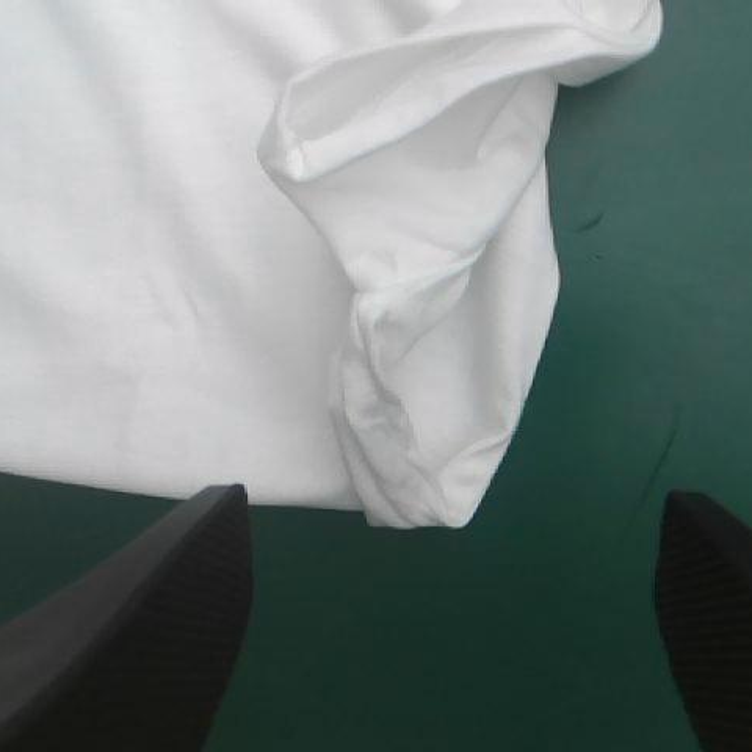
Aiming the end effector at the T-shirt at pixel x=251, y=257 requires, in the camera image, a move up.
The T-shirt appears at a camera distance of 0.226 m.
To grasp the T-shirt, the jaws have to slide left.
